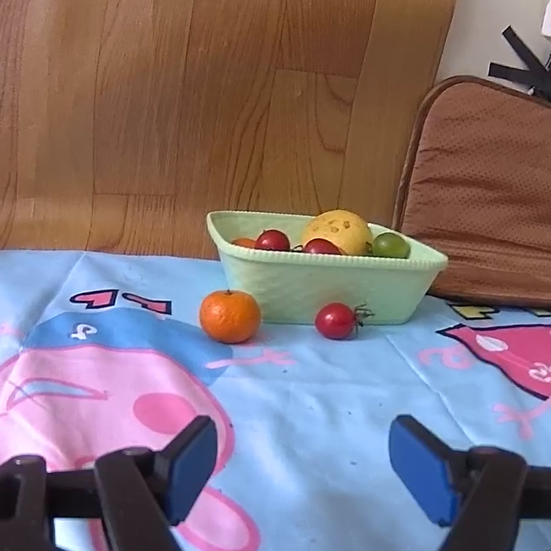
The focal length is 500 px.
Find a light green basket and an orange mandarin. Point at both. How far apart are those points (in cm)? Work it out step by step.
Light green basket: pixel (332, 295), depth ≈ 33.8 cm
Orange mandarin: pixel (230, 315), depth ≈ 29.5 cm
Difference in the image plane ≈ 6.4 cm
Depth difference = 33.8 − 29.5 = 4.3 cm
Total distance = √(difference in the image plane² + depth difference²) = √(6.4² + 4.3²) = 7.7 cm
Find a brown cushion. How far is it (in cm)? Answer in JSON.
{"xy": [519, 198], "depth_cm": 56.6}
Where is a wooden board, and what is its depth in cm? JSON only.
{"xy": [138, 37], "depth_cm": 41.2}
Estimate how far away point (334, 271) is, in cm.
32.9
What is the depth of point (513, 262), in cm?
58.0
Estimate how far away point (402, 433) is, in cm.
13.8
